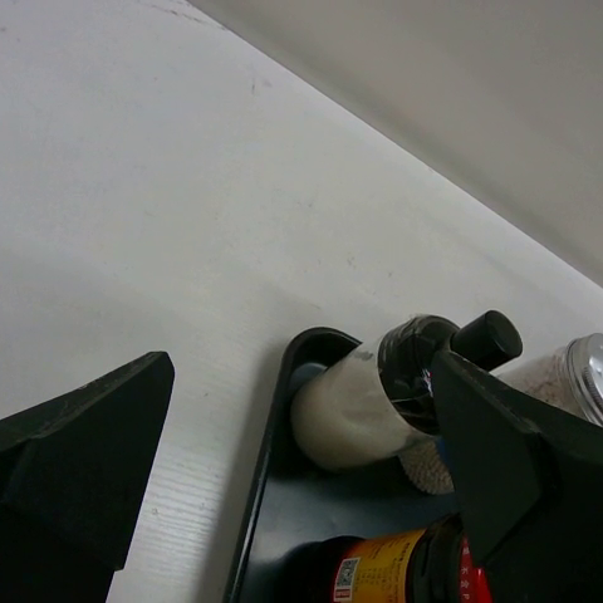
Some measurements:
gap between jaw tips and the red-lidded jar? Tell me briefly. Right now, the red-lidded jar is 100 mm from the gripper tips.
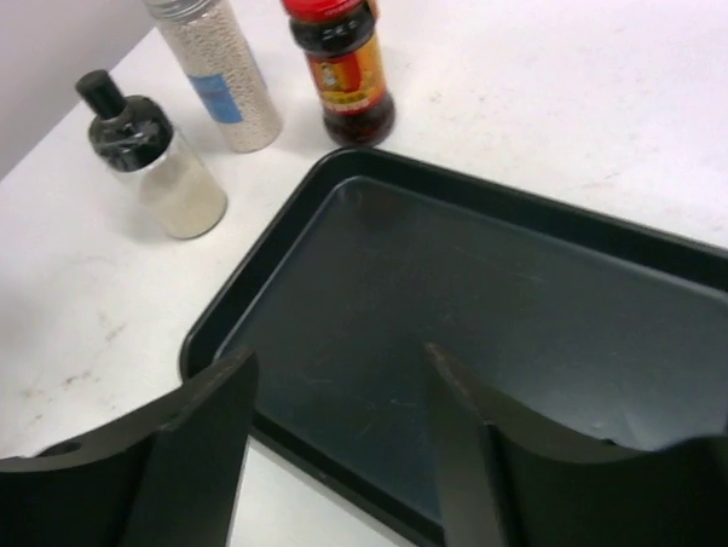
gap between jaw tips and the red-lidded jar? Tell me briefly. Right now, the red-lidded jar is 274 mm from the gripper tips.
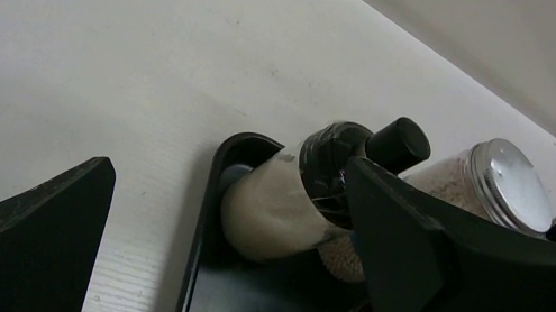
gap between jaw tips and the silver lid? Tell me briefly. Right now, the silver lid is 176 mm from the gripper tips.
